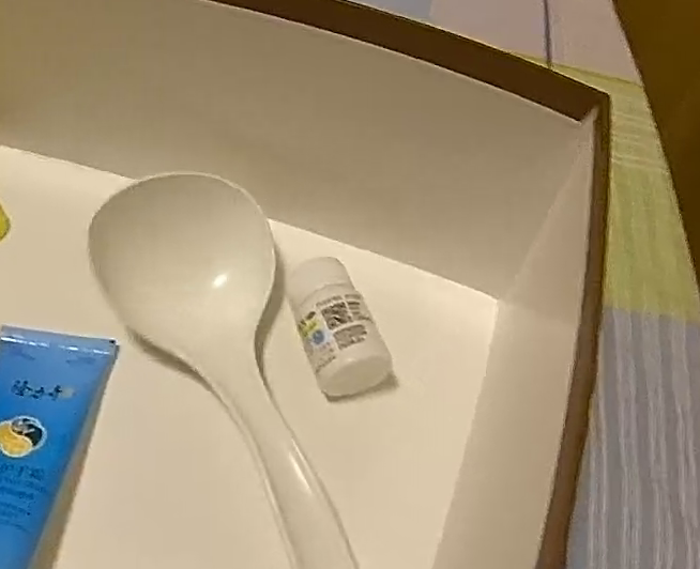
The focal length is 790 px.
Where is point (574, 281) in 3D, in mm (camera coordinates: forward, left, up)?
(222, -63, 2)

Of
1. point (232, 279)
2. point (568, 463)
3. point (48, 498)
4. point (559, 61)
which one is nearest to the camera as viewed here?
point (568, 463)

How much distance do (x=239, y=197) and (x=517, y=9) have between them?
270mm

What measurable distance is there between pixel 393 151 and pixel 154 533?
0.517 ft

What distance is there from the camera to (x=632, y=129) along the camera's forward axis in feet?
1.412

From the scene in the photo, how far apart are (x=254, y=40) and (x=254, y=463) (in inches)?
5.76

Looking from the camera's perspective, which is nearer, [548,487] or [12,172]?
[548,487]

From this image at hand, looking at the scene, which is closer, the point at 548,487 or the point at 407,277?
the point at 548,487

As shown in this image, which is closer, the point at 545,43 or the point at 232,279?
the point at 232,279

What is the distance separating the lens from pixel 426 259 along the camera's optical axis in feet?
1.081

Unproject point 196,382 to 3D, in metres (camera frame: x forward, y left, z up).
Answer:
(0.285, 0.055, -0.035)

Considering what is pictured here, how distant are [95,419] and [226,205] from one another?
0.304 ft

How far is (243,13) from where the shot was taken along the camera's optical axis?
10.28 inches

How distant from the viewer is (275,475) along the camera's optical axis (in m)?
0.269

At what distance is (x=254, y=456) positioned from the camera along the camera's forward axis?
10.78 inches

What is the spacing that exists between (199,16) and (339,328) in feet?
0.390

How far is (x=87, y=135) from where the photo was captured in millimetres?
324

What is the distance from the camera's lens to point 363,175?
0.998 feet

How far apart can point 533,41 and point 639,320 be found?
19.2 cm

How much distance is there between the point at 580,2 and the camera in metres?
0.502

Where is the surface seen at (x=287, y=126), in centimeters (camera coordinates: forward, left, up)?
(29.4, 2.1, 5.8)

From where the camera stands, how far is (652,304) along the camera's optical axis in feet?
1.171

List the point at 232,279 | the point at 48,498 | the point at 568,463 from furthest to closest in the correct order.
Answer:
the point at 232,279, the point at 48,498, the point at 568,463
